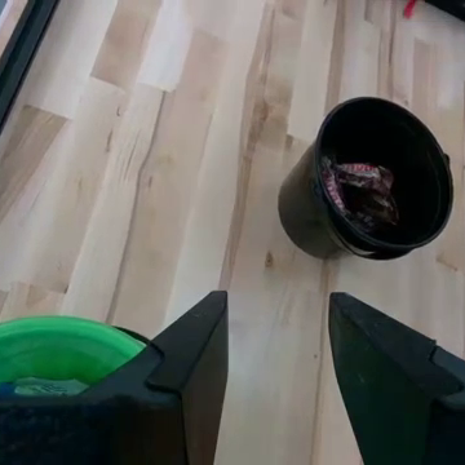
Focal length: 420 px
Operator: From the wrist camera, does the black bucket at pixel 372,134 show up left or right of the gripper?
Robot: right
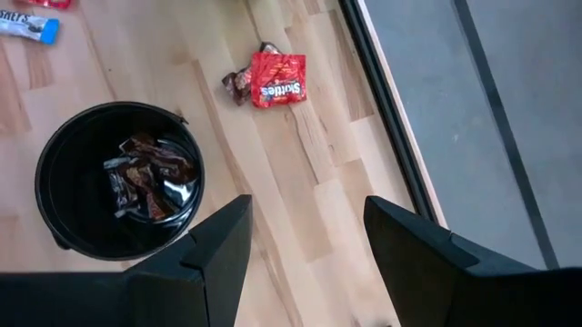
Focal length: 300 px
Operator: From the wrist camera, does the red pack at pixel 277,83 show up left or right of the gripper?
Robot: left
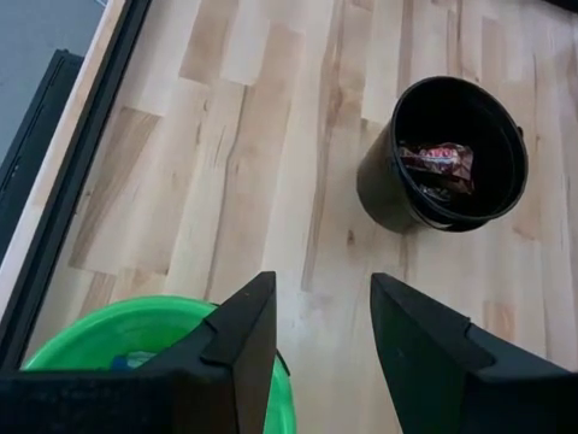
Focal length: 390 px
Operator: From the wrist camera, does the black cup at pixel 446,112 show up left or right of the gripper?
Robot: right
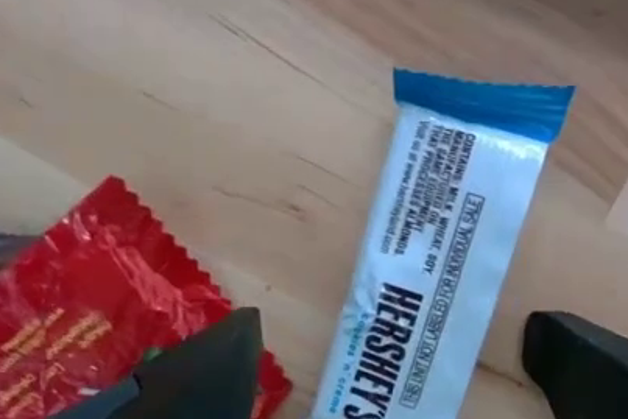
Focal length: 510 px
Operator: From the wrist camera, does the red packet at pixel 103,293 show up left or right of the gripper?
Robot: left
